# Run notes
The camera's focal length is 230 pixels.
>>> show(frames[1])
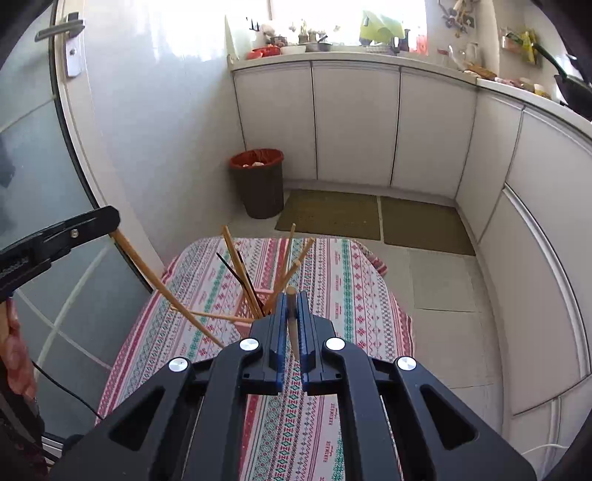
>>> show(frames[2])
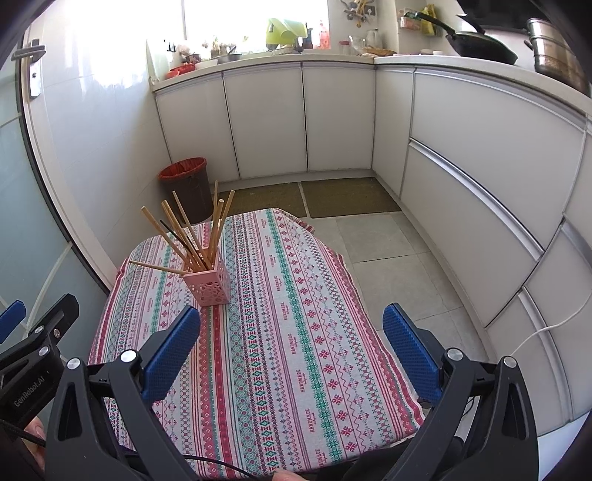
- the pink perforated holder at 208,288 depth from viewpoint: 0.413 meters.
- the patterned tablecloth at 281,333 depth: 0.395 meters.
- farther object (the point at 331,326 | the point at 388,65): The point at 388,65.
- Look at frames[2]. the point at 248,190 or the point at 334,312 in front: The point at 334,312.
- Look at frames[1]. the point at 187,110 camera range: 0.692 meters.
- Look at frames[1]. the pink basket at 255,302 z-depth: 0.378 meters.
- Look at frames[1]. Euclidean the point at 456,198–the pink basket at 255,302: 1.232 meters.
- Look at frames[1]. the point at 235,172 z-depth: 1.009 meters.
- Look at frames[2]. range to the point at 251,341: 0.384 meters.
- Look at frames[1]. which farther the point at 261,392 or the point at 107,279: The point at 107,279.
